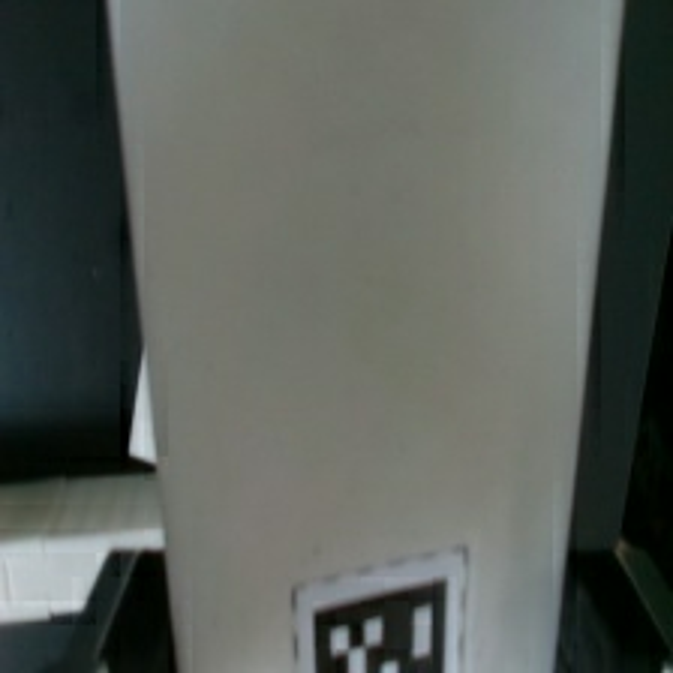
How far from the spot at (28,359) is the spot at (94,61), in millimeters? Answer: Around 81 millimetres
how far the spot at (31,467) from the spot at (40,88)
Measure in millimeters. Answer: Around 98 millimetres
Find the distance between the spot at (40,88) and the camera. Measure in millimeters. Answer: Around 196 millimetres
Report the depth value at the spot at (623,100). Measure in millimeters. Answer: Around 250 millimetres
